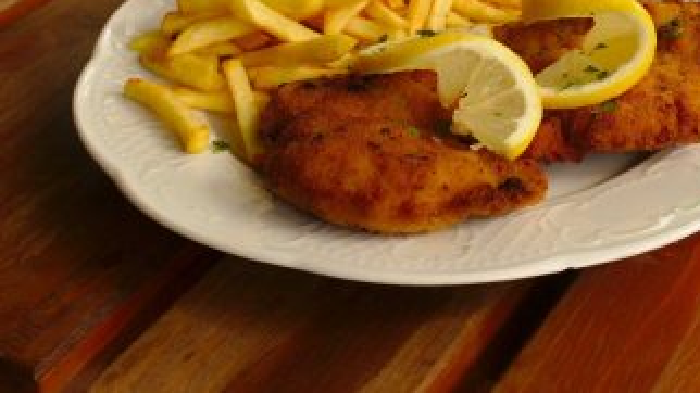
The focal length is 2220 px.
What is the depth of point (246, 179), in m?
0.841
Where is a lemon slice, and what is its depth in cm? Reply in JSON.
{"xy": [470, 85], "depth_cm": 84.9}
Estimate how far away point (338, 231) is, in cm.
81.1
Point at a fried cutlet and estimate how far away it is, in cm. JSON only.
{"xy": [383, 157], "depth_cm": 81.4}
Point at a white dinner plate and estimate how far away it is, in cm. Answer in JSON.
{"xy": [498, 244], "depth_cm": 80.4}
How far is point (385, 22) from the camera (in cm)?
92.5
